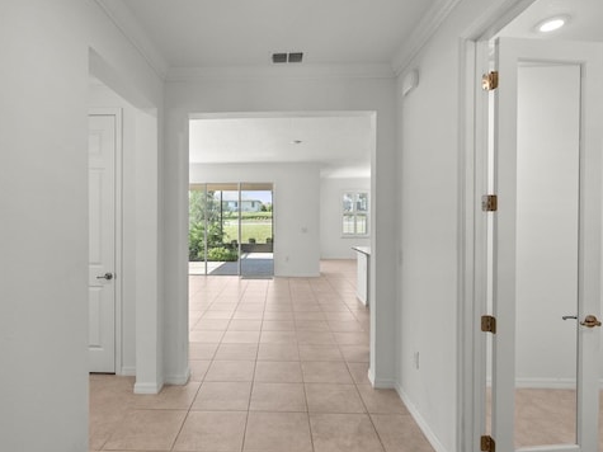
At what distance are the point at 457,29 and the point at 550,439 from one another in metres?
2.31

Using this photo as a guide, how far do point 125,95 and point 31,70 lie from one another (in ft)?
3.90

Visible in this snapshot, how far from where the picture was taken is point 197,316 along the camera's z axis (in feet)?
17.0

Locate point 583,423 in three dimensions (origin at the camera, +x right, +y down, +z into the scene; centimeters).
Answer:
(140, 99, 195)

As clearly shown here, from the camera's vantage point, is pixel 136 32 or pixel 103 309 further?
pixel 103 309

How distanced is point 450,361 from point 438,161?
1185 millimetres

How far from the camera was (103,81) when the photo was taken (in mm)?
2129

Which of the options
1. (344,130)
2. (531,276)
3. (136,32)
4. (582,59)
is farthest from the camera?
(344,130)

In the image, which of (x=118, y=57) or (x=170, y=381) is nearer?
(x=118, y=57)

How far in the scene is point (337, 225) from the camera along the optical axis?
12.5 m

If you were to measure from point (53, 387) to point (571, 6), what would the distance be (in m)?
3.41

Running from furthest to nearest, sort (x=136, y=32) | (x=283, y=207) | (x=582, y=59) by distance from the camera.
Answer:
(x=283, y=207), (x=136, y=32), (x=582, y=59)

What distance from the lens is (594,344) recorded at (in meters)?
1.94

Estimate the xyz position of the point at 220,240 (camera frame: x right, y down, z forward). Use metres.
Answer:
(-2.11, 0.36, 8.82)

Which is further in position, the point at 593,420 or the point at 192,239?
the point at 192,239

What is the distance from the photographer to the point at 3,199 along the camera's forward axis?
117 centimetres

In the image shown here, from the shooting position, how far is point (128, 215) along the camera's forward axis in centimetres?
319

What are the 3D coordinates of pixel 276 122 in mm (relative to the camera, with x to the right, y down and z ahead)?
(-379, -1479, 4941)

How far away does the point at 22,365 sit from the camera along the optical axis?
1281 mm

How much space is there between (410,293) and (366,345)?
5.43 feet

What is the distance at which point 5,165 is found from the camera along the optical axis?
1.17 m

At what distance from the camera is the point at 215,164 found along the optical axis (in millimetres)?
8662

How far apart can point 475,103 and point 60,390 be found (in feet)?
8.19
